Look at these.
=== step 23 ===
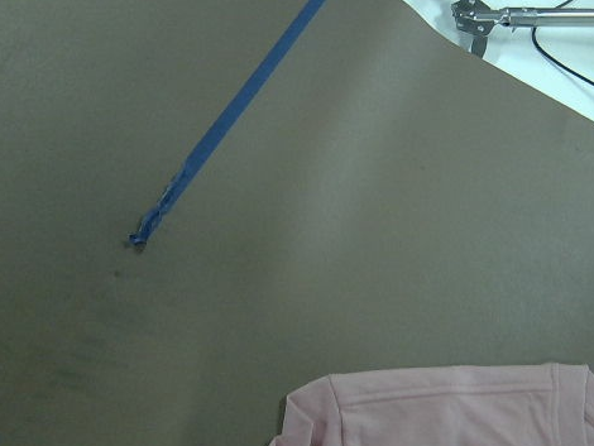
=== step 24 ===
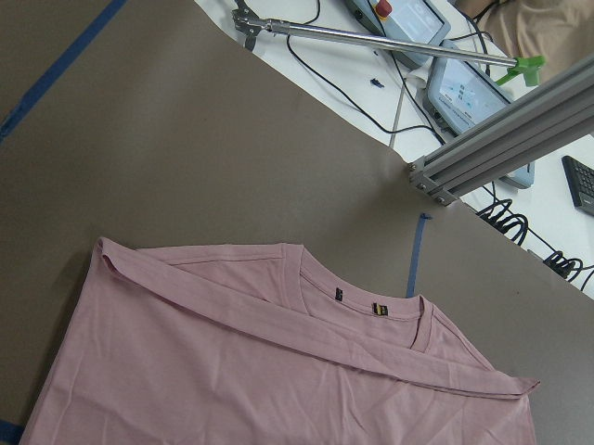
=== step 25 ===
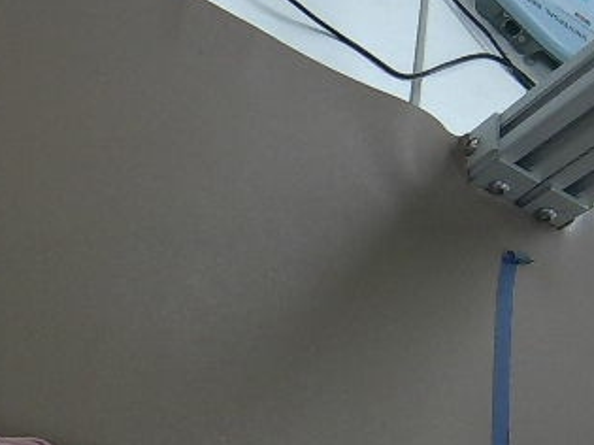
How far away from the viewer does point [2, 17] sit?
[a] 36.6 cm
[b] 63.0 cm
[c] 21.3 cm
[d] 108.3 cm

a

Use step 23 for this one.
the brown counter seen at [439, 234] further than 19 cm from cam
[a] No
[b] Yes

b

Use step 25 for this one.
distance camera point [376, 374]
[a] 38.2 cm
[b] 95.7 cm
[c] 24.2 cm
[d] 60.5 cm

a

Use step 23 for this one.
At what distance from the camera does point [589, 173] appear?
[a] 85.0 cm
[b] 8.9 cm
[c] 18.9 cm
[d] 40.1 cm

d

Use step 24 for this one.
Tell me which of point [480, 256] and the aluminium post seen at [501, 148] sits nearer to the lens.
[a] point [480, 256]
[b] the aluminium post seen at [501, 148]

b

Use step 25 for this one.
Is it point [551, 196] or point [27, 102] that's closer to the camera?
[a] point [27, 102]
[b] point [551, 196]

a

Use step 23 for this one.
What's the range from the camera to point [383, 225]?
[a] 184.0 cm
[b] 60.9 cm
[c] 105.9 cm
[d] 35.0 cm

d

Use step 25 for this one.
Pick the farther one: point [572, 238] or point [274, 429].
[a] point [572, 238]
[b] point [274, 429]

a

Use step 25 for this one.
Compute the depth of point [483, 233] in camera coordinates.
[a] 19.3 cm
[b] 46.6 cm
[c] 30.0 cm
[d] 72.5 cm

b

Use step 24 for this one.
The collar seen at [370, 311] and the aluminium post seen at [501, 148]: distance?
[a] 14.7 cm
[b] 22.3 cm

b

